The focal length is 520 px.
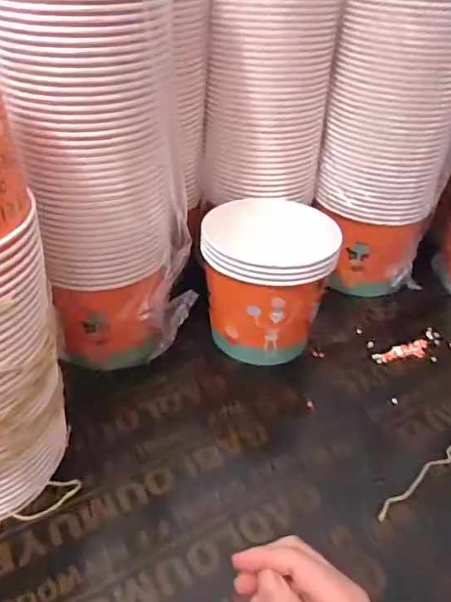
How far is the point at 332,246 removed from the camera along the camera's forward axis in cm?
60.1

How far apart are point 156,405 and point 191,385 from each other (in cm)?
5.0

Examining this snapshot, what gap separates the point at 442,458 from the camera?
1.866 feet

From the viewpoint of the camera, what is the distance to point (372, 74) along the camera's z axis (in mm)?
624

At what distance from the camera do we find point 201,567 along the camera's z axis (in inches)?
18.06

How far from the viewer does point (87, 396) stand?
59.5cm

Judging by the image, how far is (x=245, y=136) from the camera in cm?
65.5

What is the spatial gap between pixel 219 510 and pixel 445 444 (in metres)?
0.26

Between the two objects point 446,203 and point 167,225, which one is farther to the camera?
point 446,203

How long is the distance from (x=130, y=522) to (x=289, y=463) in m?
0.17

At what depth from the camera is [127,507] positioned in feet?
1.63

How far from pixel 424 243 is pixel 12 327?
1.978ft

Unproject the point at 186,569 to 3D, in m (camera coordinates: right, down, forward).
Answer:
(-0.034, 0.221, 0.457)

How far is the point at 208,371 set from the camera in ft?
2.11

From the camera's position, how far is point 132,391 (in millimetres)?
607

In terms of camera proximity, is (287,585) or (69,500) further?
(69,500)

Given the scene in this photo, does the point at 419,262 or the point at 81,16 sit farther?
the point at 419,262

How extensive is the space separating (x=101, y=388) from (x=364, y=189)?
42.0cm

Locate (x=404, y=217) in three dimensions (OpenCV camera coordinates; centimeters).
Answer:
(23.2, -11.1, 67.9)

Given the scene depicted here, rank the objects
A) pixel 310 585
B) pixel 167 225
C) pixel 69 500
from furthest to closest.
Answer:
pixel 167 225
pixel 69 500
pixel 310 585

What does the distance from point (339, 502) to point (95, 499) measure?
230 mm

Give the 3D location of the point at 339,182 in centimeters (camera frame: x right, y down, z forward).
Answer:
(15.3, -16.3, 69.3)

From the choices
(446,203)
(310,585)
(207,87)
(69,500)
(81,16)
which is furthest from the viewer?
(446,203)
